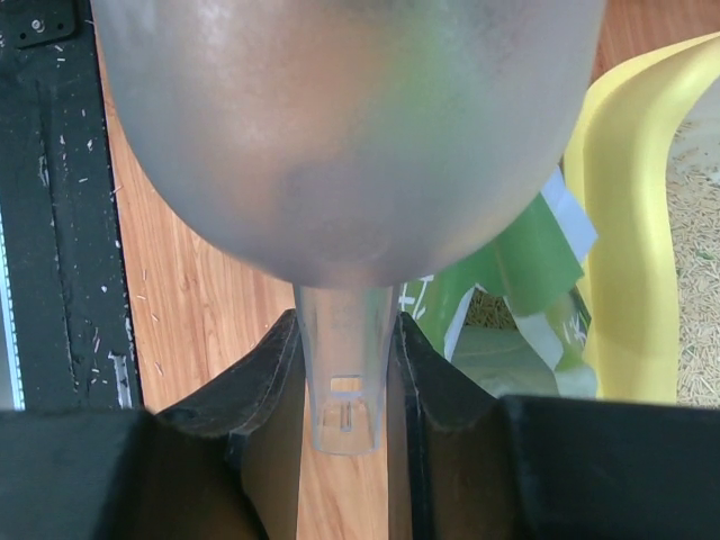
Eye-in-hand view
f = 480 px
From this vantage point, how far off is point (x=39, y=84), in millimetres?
455mm
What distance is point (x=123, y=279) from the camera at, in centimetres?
44.5cm
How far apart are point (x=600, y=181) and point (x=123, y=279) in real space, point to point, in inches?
15.8in
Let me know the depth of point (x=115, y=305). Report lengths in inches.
17.5in
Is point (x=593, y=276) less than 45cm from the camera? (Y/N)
Y
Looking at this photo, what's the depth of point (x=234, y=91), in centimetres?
6.2cm
